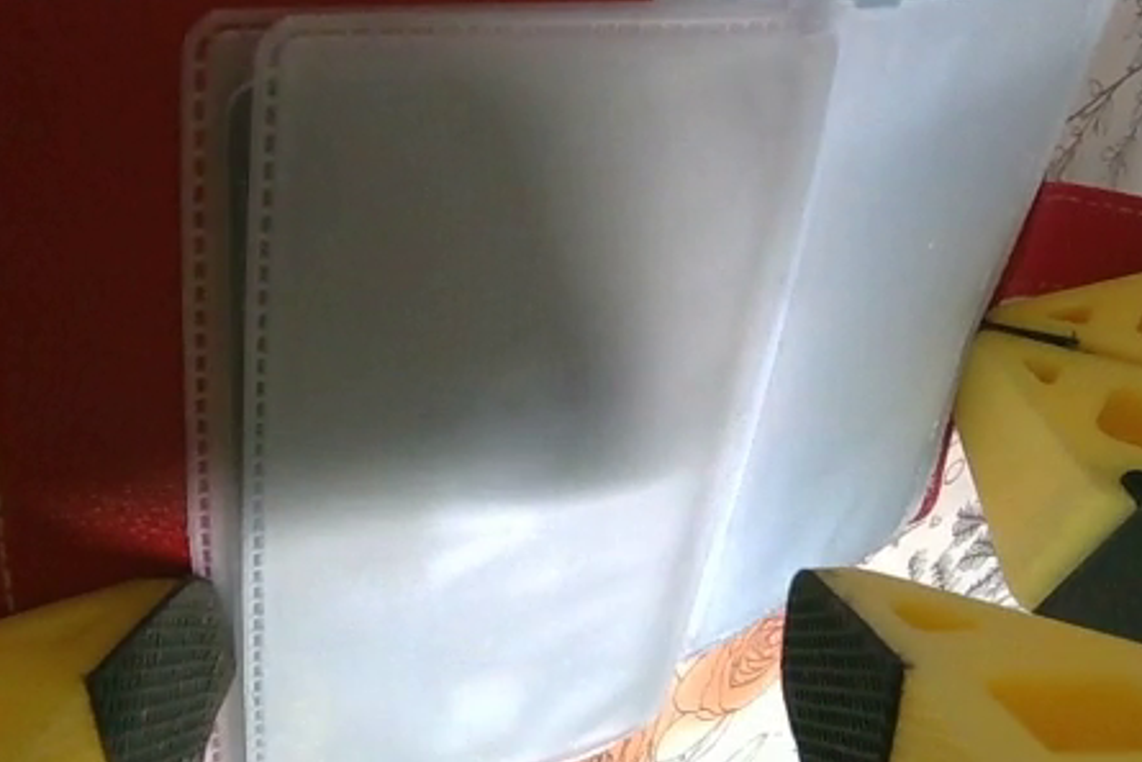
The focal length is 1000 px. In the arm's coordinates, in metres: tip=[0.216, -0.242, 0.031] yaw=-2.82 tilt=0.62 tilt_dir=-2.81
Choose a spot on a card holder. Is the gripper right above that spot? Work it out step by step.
Card holder: pixel (37, 278)
Spot straight below the gripper: (444, 562)
Offset right in the image ≈ -0.030 m
Offset up in the image ≈ 0.039 m
Image right, in the arm's axes = (cos(yaw), sin(yaw)) = (cos(-2.82), sin(-2.82)) = (-0.949, -0.316)
Image up, in the arm's axes = (-sin(yaw), cos(yaw)) = (0.316, -0.949)
Move = offset right · image right + offset up · image up = -0.030 · (-0.949, -0.316) + 0.039 · (0.316, -0.949) = (0.041, -0.028) m
Goal = tip + move = (0.216, -0.242) + (0.041, -0.028) = (0.257, -0.270) m
Distance to move = √(0.041² + (-0.028)²) = 0.050 m
Lined up (within 0.02 m)? 0.050 ≥ 0.02, so no
